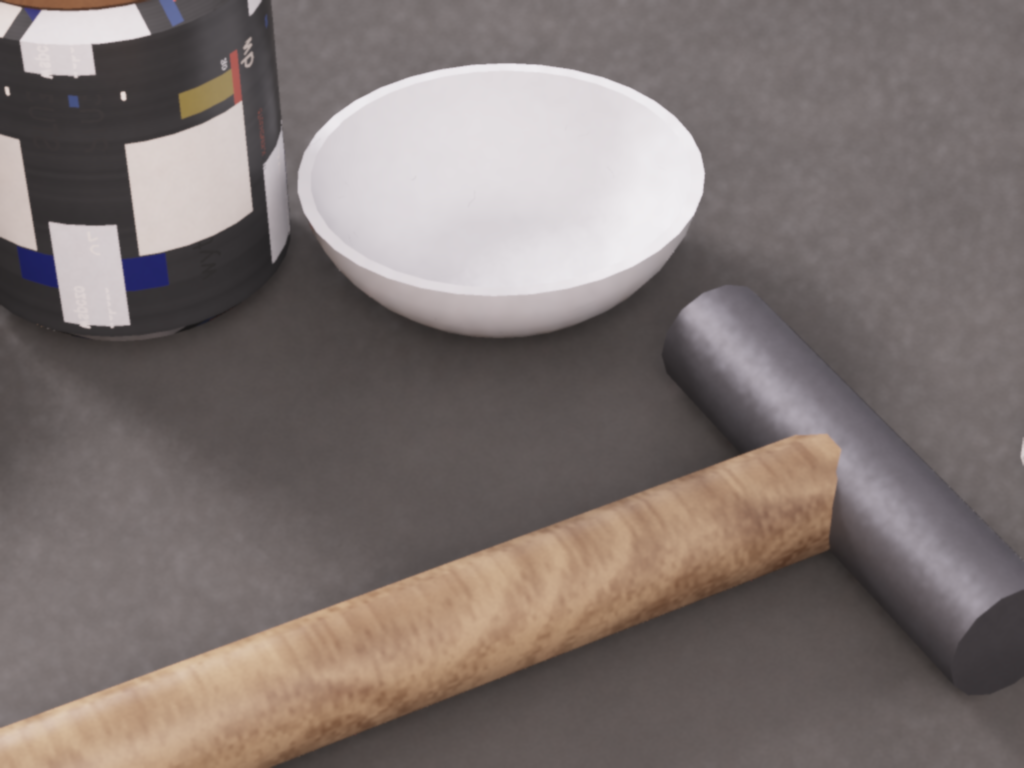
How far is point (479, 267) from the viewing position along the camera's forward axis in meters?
0.619

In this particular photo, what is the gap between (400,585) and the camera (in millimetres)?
505

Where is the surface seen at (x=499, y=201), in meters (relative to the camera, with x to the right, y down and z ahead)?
(-0.003, -0.045, 0.639)

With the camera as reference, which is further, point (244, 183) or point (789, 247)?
point (789, 247)

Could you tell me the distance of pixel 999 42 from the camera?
27.55 inches

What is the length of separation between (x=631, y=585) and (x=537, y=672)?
0.027 meters

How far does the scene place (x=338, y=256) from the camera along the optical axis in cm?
58.3

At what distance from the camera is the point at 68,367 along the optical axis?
598mm

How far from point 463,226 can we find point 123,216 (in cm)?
9.3

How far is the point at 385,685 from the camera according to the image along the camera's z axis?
1.619 feet

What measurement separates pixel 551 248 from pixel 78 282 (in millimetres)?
114

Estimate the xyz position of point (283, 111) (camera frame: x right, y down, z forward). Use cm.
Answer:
(-6.0, -7.1, 68.0)

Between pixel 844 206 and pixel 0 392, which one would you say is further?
pixel 844 206

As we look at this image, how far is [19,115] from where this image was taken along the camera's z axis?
0.562 meters

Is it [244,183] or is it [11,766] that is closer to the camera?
[11,766]

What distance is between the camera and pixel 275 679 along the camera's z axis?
486 mm

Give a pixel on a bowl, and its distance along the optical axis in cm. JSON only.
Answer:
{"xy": [501, 196], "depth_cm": 63.9}

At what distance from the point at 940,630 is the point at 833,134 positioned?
0.652ft
